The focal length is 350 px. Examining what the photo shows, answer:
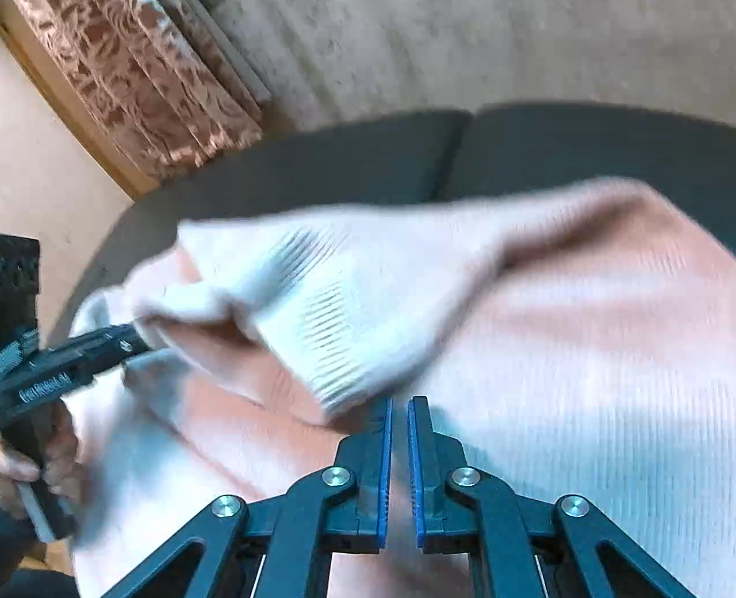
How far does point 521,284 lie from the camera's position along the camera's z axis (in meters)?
0.147

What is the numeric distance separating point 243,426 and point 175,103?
55.2cm

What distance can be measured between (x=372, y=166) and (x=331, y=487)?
0.271 meters

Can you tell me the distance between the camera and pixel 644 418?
9.1cm

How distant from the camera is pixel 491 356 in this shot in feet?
0.436

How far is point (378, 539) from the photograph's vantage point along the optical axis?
0.062 meters

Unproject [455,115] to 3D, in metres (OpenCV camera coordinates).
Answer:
(0.078, -0.170, 0.289)

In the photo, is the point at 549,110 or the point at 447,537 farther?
the point at 549,110

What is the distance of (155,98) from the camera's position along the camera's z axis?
1.491 ft

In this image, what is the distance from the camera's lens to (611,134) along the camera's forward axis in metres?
0.199

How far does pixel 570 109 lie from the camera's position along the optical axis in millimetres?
233

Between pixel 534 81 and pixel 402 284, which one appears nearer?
pixel 402 284

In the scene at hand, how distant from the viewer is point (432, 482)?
75 millimetres

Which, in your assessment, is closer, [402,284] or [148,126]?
[402,284]

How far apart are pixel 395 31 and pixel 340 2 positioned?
0.095 metres

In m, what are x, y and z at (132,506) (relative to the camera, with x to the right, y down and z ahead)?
(-0.157, 0.132, 0.162)

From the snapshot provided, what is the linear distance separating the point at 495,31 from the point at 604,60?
0.143 metres

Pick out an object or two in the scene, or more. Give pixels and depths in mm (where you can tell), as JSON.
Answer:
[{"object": "beige mottled wall", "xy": [513, 7]}, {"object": "pale pink ribbed knit sweater", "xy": [598, 345]}, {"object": "brown patterned curtain", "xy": [122, 53]}, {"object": "dark grey cushioned seat", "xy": [657, 151], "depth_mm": 173}]
